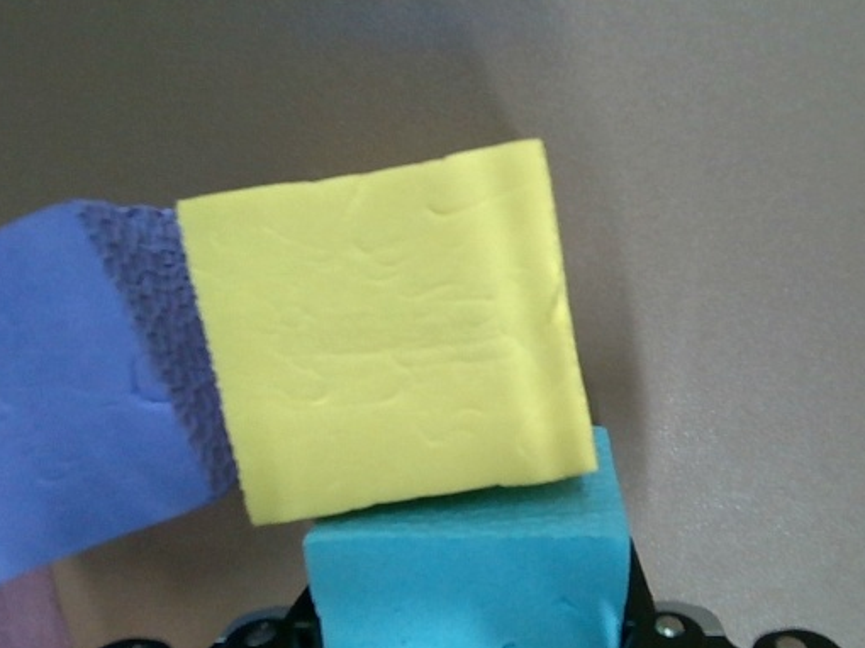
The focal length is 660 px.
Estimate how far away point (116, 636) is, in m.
0.185
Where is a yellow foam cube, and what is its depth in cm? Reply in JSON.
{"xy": [389, 331], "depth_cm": 11.1}
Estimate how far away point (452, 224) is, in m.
0.109
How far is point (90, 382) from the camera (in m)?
0.115
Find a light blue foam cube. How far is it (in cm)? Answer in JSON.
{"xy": [463, 611], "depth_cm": 11.4}
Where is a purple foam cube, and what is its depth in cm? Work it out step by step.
Location: (65, 424)
Endpoints: (35, 212), (111, 539)
Span in pixels = sqrt((111 - 35)^2 + (539 - 212)^2) = 336 px
Actual span: about 5.9 cm
Depth = focal length * actual span / span in pixels = 660 * 5.9 / 336 = 11.6 cm
